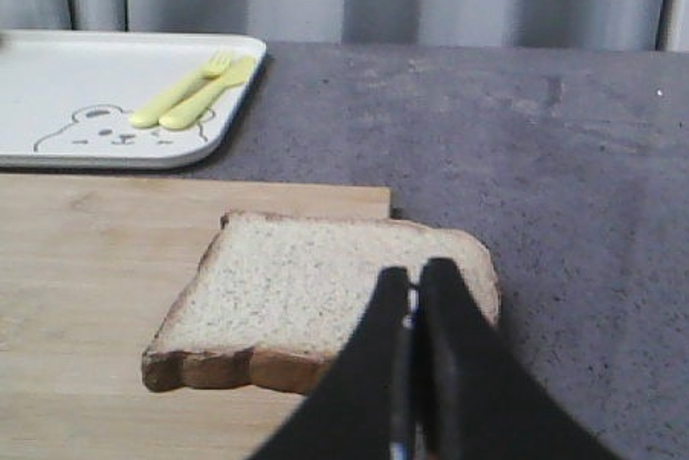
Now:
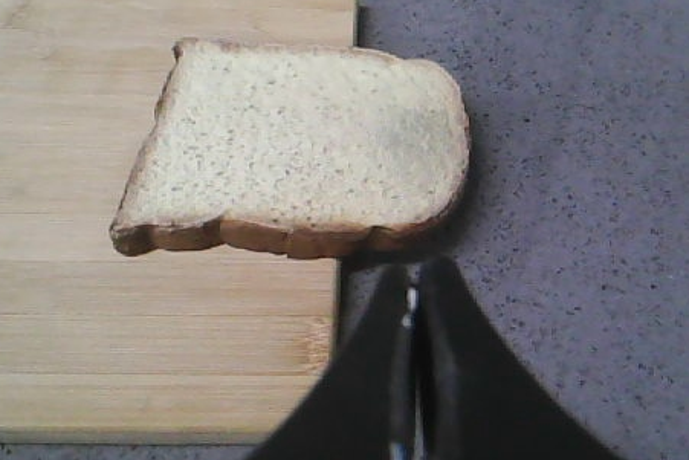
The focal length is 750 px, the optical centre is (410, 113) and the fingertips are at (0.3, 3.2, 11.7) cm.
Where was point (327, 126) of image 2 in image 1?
[361, 277]
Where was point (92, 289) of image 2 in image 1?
[114, 420]
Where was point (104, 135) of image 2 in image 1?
[145, 292]
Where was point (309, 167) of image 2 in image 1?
[342, 310]
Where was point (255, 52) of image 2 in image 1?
[297, 222]
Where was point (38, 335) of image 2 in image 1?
[52, 459]
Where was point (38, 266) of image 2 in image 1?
[64, 398]
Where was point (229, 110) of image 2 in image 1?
[268, 264]
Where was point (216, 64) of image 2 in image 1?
[259, 230]
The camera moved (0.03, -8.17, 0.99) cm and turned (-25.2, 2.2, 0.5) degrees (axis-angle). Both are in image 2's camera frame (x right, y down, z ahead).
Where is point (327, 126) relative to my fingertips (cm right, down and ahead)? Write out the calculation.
Same point in image 1: (361, 277)
Lens distortion: small
With the camera's turn undone = (361, 277) rotated by (25.2, -2.2, -0.5) degrees = (331, -58)
Shift in y = -58 − 126 = -184 px
Pixels from centre = -58 − 113 = -171 px
Depth = (focal length × move down − pixels from centre × move ahead) / shift = (750 × (-8.17) − (-171) × 0.99) / (-184) = (-6127.5 − (-169.29)) / (-184) = -5958.21 / (-184) = 32.4 cm
Right of the camera = (x − centre x) × depth / focal length = (327 − 410) × 32.4 / 750 = -3.6 cm
Down from the camera = (y − centre y) × depth / focal length = (126 − 113) × 32.4 / 750 = 0.6 cm
Offset = (right, down, depth) − fingertips = (-3.6, 0.6, 32.4) − (0.3, 3.2, 11.7) = (-3.9, -2.6, 20.7) cm
Between the fingers? no
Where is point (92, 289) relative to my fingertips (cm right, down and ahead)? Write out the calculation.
Same point in image 1: (114, 420)
Lens distortion: small
With the camera's turn undone = (114, 420) rotated by (25.2, -2.2, -0.5) degrees = (105, 79)
Shift in y = 79 − 289 = -210 px
Pixels from centre = 79 − 113 = -34 px
Depth = (focal length × move down − pixels from centre × move ahead) / shift = (750 × (-8.17) − (-34) × 0.99) / (-210) = (-6127.5 − (-33.66)) / (-210) = -6093.84 / (-210) = 29.0 cm
Right of the camera = (x − centre x) × depth / focal length = (92 − 410) × 29.0 / 750 = -12.3 cm
Down from the camera = (y − centre y) × depth / focal length = (289 − 113) × 29.0 / 750 = 6.8 cm
Offset = (right, down, depth) − fingertips = (-12.3, 6.8, 29.0) − (0.3, 3.2, 11.7) = (-12.6, 3.6, 17.3) cm
Between the fingers? no
